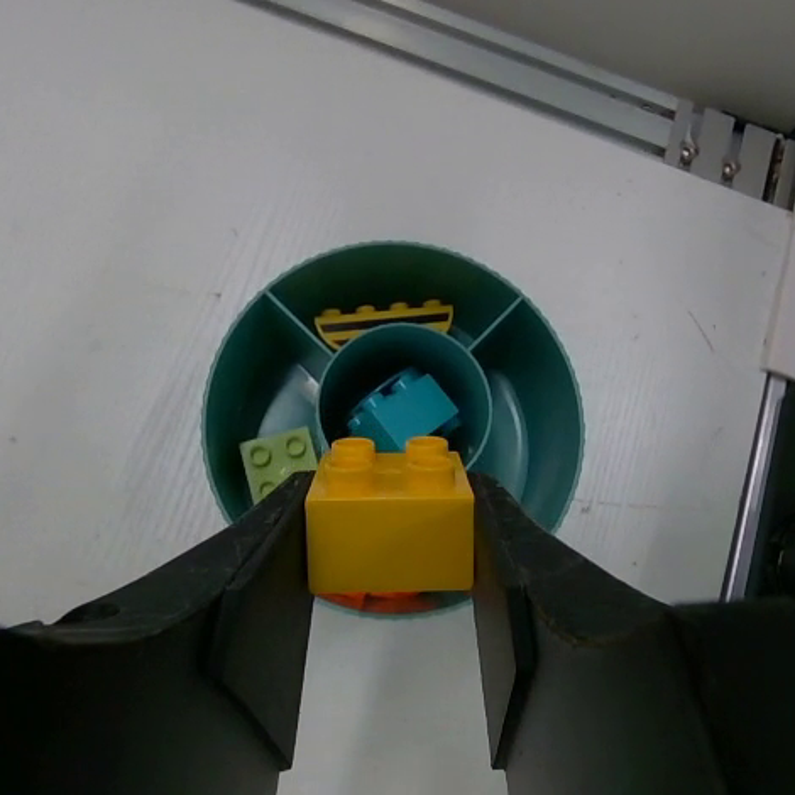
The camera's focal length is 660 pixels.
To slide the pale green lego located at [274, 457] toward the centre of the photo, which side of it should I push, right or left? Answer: left
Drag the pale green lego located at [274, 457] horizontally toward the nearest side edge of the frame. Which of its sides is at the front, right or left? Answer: left
